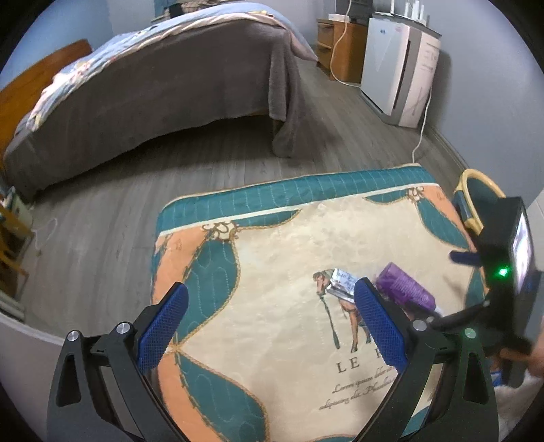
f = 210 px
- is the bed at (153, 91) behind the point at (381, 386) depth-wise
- yes
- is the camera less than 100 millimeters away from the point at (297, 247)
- no
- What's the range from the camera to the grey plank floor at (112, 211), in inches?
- 24.5 inches from the camera.
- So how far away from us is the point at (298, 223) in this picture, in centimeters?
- The point at (298, 223) sits about 28.6 centimeters away.
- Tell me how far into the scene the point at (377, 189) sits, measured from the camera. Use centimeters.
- Somewhere near 30.7 centimeters.
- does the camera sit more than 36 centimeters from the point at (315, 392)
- no
